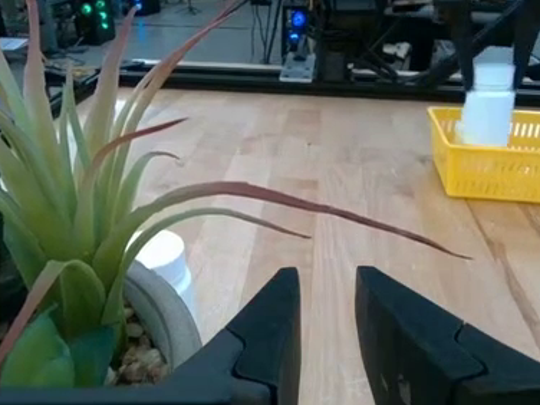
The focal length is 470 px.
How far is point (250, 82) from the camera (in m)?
0.748
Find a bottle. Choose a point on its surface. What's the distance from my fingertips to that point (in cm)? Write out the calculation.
Where the fingertips would meet: pixel (324, 281), depth ≈ 11.0 cm
Bottle: pixel (483, 128), depth ≈ 43.6 cm
Ahead = object depth - fingertip depth = 43.6 - 11.0 = 32.6 cm
Right of the fingertips ≈ 18.1 cm
Down from the fingertips ≈ -8.7 cm
Distance = √(ahead² + right² + down²) = √(32.6² + 18.1² + (-8.7)²) = 38.3 cm
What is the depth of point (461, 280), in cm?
32.7
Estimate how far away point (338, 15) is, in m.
0.660
